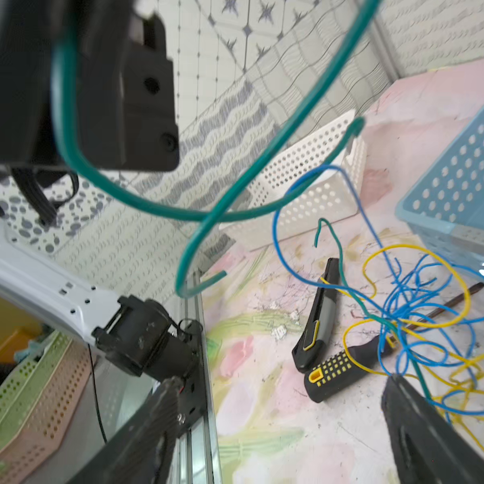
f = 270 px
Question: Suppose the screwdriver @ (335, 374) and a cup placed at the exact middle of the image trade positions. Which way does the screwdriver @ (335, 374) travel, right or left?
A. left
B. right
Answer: A

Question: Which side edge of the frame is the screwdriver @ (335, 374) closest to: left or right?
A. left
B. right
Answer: B

